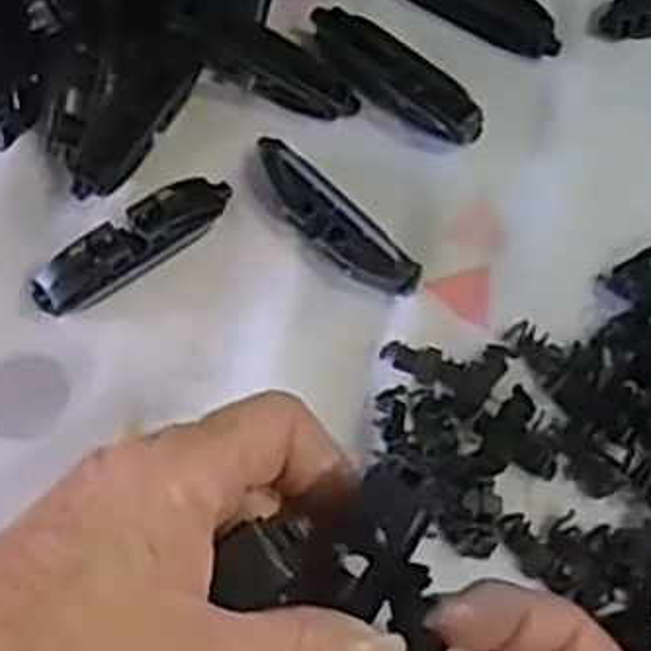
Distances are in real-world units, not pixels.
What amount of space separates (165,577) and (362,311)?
0.591 ft

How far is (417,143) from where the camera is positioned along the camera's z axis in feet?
1.424

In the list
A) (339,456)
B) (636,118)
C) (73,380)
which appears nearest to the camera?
(339,456)

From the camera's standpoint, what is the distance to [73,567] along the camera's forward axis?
0.237 m

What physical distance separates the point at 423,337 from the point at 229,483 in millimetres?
156

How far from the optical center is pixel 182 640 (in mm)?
238

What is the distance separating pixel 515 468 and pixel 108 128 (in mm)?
196

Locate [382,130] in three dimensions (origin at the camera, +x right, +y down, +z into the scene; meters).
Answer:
(0.022, -0.077, 0.436)

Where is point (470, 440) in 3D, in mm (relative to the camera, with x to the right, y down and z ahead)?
(50, 40, 384)

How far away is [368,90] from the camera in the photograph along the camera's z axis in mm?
439

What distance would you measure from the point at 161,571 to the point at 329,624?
0.142ft

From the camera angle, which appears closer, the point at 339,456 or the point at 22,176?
the point at 339,456

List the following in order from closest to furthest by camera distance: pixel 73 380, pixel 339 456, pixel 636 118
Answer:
1. pixel 339 456
2. pixel 73 380
3. pixel 636 118

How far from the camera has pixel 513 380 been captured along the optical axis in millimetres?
395

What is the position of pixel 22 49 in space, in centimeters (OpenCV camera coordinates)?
(-11.7, -10.7, 42.8)

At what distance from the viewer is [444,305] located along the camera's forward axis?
408 millimetres

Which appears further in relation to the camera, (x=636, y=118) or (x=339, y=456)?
(x=636, y=118)

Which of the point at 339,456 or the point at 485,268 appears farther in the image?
the point at 485,268

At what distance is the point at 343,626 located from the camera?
26.1 cm

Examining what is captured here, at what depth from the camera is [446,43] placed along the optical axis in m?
0.455

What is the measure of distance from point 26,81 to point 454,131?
6.62 inches

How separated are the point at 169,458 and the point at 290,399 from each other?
0.129 feet

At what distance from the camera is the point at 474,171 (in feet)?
1.412
